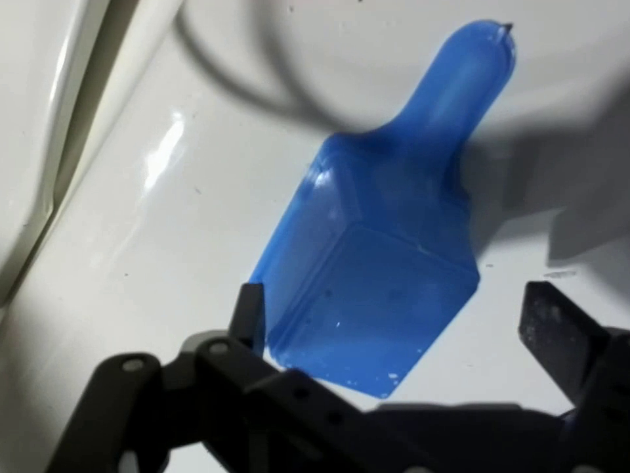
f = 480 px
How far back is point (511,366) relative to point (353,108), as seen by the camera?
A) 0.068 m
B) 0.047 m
A
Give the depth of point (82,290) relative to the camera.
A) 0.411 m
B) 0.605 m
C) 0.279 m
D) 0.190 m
D
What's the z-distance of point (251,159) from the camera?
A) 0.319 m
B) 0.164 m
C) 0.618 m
B
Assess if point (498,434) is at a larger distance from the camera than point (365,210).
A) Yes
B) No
B
